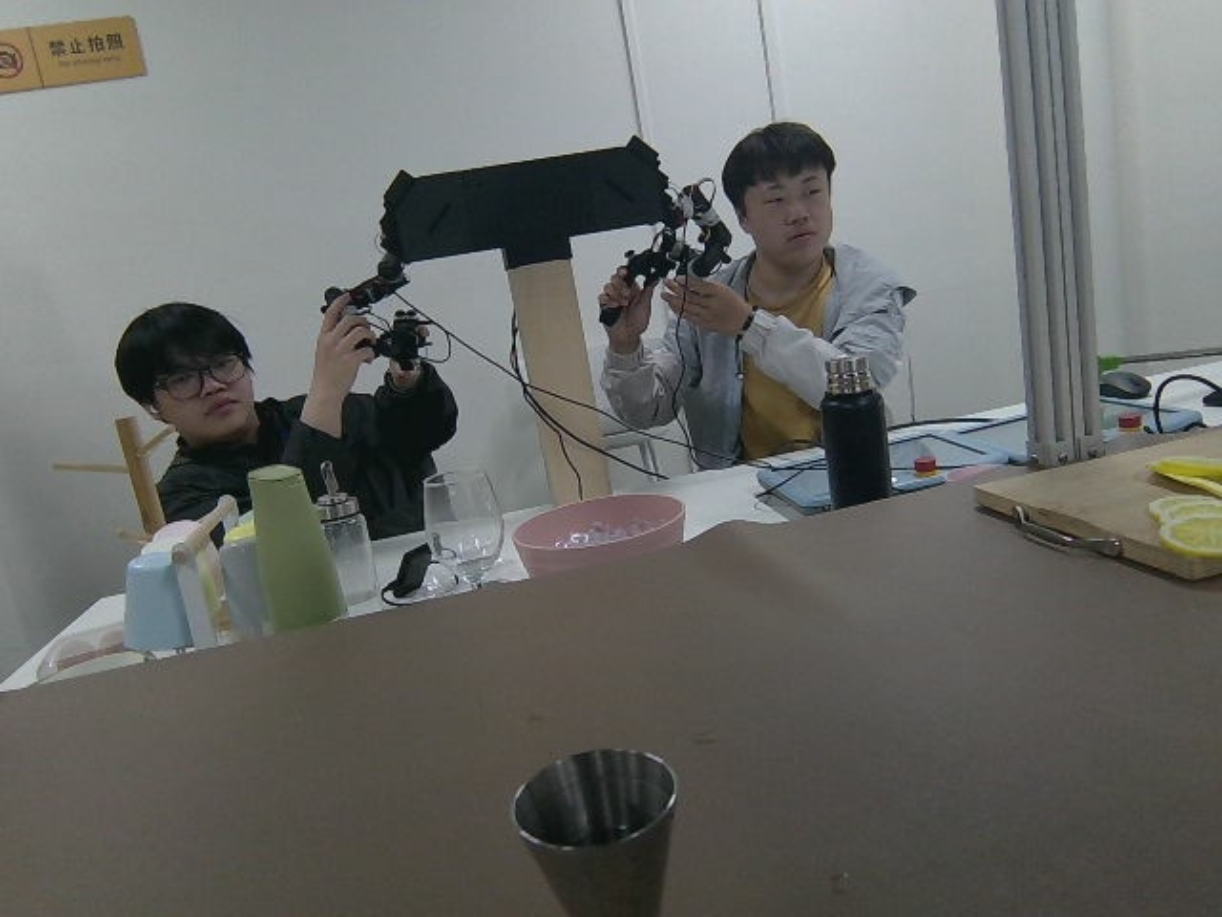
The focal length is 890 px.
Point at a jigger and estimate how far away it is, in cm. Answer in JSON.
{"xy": [596, 812], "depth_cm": 26.4}
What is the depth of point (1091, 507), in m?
0.70
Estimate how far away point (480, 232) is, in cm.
133.2
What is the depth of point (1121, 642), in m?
0.52
